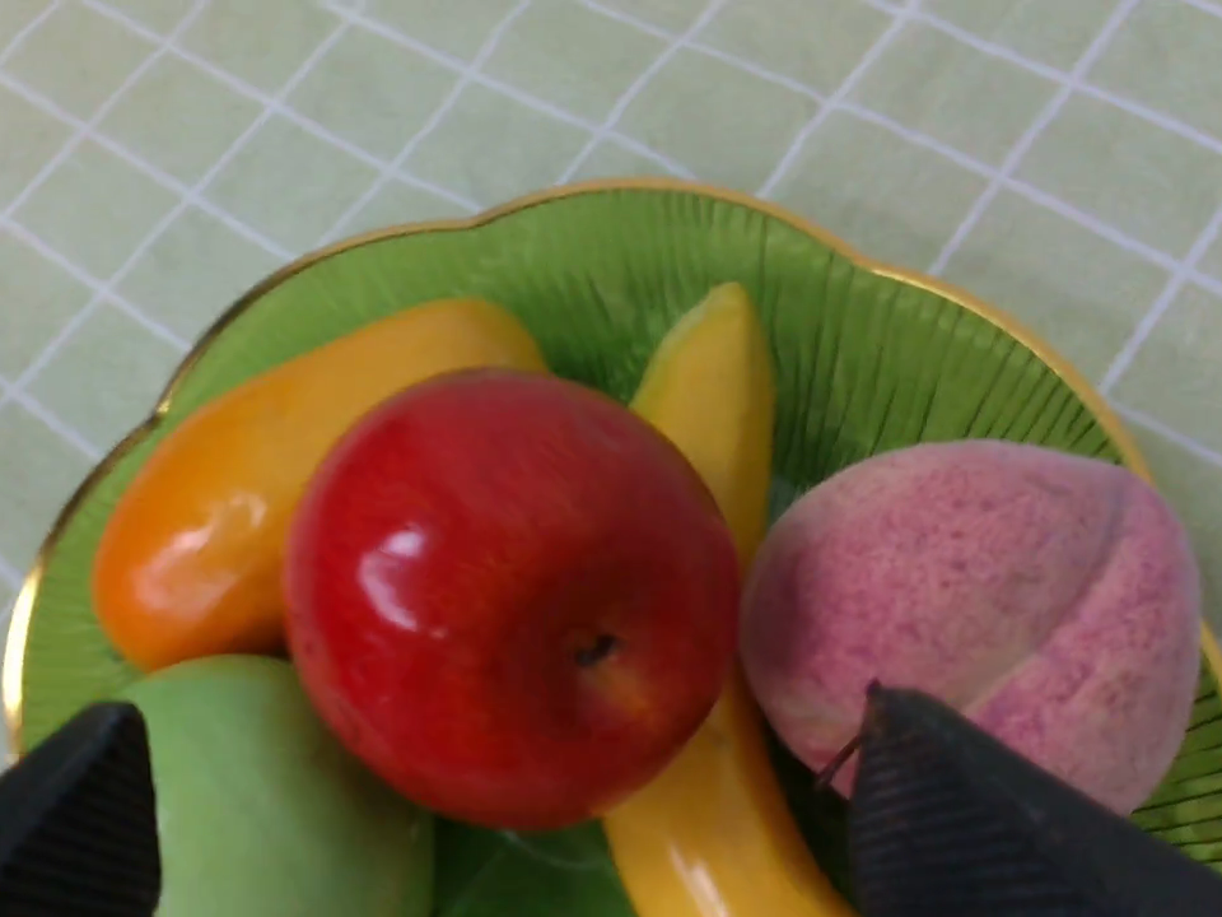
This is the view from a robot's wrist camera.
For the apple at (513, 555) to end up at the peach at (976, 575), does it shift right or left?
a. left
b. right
b. right
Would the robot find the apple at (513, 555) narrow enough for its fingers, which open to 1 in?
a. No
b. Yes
a. No
